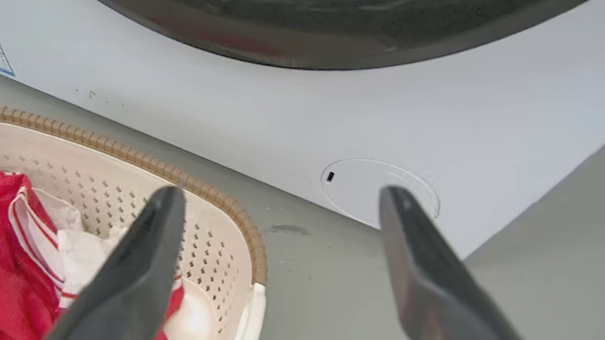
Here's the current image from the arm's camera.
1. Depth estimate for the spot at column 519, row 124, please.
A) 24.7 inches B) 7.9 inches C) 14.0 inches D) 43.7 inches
C
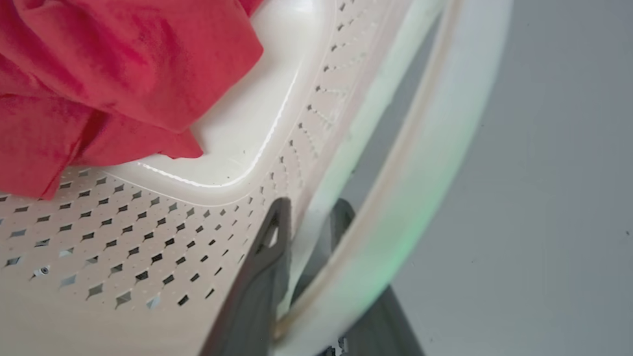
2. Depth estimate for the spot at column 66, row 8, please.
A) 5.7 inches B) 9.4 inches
A
